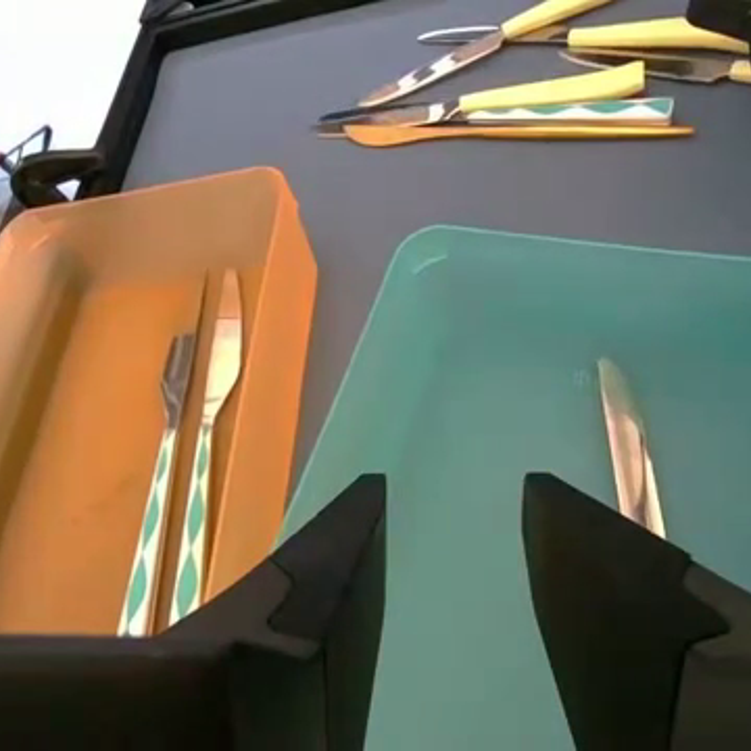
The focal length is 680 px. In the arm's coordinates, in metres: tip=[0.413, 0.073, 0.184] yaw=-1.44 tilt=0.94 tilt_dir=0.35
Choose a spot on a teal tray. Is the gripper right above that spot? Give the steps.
Teal tray: pixel (445, 376)
Where the gripper would land: (555, 676)
Error right in the picture ≈ -0.036 m
Error up in the picture ≈ 0.142 m
Picture right, in the arm's axes = (cos(yaw), sin(yaw)) = (cos(-1.44), sin(-1.44)) = (0.130, -0.991)
Picture up, in the arm's axes = (-sin(yaw), cos(yaw)) = (0.991, 0.130)
Move = error right · picture right + error up · picture up = -0.036 · (0.130, -0.991) + 0.142 · (0.991, 0.130) = (0.136, 0.054) m
Goal = tip + move = (0.413, 0.073) + (0.136, 0.054) = (0.549, 0.127) m
Distance to move = √(0.136² + 0.054²) = 0.146 m
Lined up (within 0.02 m)? 0.146 ≥ 0.02, so no
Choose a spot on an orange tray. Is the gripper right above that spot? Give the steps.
Orange tray: pixel (30, 418)
Where the gripper would land: (555, 676)
Error right in the picture ≈ -0.286 m
Error up in the picture ≈ 0.154 m
Picture right, in the arm's axes = (cos(yaw), sin(yaw)) = (cos(-1.44), sin(-1.44)) = (0.130, -0.991)
Picture up, in the arm's axes = (-sin(yaw), cos(yaw)) = (0.991, 0.130)
Move = error right · picture right + error up · picture up = -0.286 · (0.130, -0.991) + 0.154 · (0.991, 0.130) = (0.115, 0.303) m
Goal = tip + move = (0.413, 0.073) + (0.115, 0.303) = (0.528, 0.376) m
Distance to move = √(0.115² + 0.303²) = 0.324 m
Lined up (within 0.02 m)? 0.324 ≥ 0.02, so no
